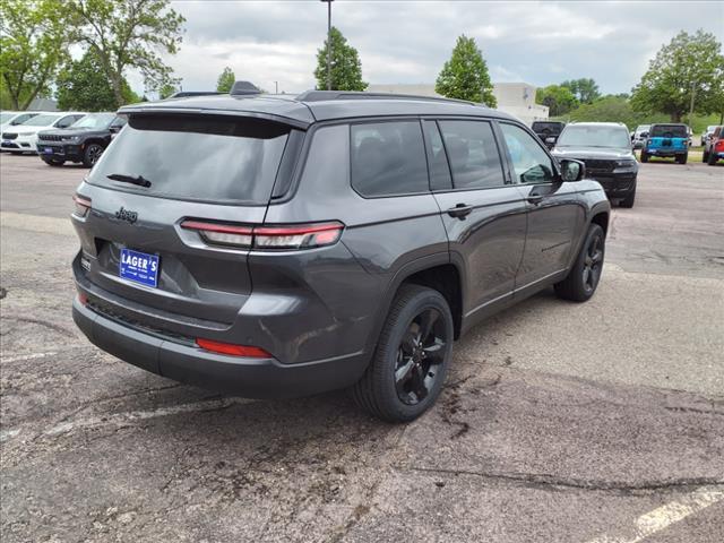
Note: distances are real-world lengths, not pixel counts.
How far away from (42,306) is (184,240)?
10.9 ft

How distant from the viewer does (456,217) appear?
3521 millimetres

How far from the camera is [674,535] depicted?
2.52 meters

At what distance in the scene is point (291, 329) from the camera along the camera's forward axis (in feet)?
8.79

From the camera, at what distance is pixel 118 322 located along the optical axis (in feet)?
10.3

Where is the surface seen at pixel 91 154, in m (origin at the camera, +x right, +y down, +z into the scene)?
(-8.48, -3.66, 19.20)

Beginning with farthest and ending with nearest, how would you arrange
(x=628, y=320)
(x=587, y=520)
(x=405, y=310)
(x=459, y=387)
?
(x=628, y=320) → (x=459, y=387) → (x=405, y=310) → (x=587, y=520)

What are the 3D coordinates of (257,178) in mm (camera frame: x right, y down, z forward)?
(-464, -414, 2721)

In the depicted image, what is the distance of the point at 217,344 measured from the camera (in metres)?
2.76

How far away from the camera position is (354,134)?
10.0 feet

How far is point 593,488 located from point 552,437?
46cm

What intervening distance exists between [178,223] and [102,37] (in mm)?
47646

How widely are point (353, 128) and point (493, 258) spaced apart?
1.44 metres

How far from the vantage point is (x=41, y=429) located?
332cm

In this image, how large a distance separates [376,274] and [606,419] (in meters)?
1.67

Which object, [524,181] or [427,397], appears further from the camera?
[524,181]

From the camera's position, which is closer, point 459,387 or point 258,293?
point 258,293

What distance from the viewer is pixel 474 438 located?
3271 mm

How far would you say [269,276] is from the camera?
8.63 ft

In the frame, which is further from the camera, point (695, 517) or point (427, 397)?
point (427, 397)

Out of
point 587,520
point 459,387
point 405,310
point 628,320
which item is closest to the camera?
point 587,520

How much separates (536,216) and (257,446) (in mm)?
2591

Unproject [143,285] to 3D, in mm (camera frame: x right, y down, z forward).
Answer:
(-1059, 68, 2971)
